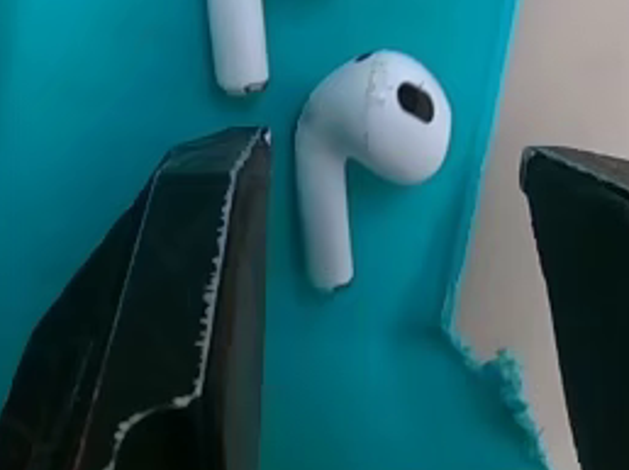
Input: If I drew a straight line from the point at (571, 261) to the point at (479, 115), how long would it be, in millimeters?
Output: 35 millimeters
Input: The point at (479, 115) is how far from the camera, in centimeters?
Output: 12 centimeters
